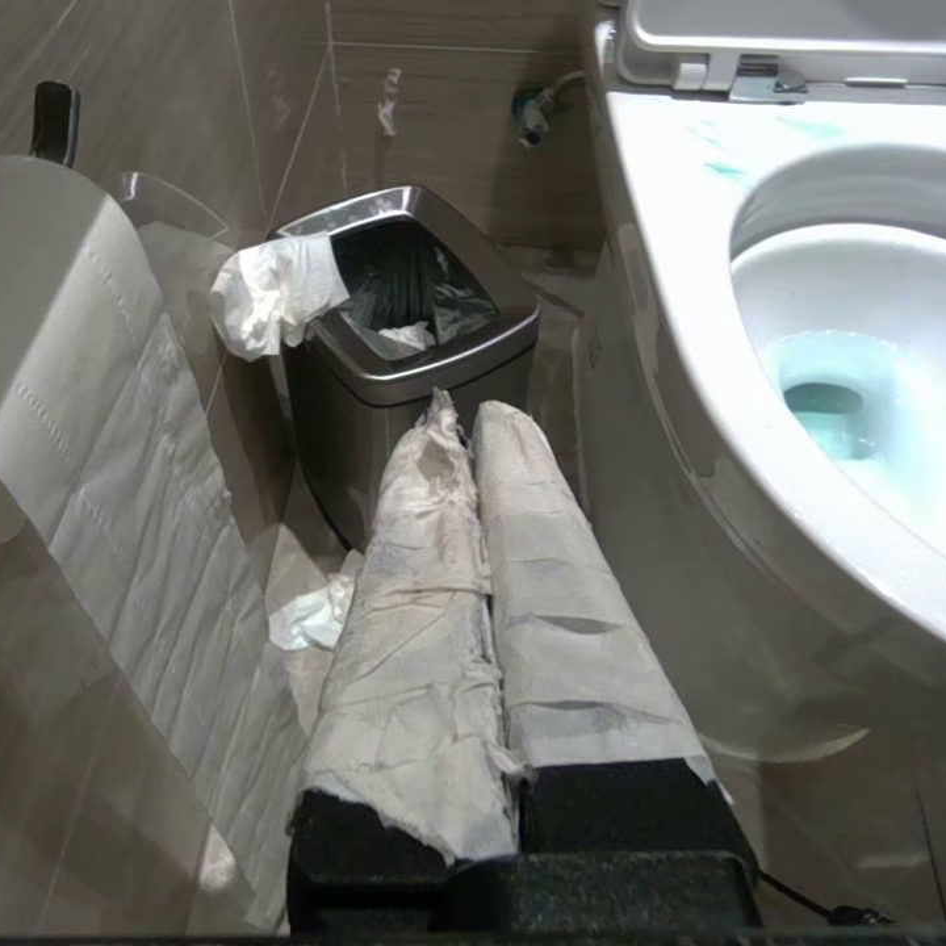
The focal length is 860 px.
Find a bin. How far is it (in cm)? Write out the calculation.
Location: (422, 267)
Edges: (291, 415), (489, 241)
Size in pixels = √((489 − 291)² + (415 − 241)²) = 264 px
Physical size ≈ 23.2 cm
Distance = focal length × physical size / size in pixels = 860 × 23.2 / 264 = 75.6 cm
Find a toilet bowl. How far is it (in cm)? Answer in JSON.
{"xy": [901, 385], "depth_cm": 67.2}
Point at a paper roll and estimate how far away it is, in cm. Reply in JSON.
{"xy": [8, 356], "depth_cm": 22.3}
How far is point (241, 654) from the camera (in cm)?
42.9
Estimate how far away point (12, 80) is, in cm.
35.9
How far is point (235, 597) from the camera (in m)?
0.407
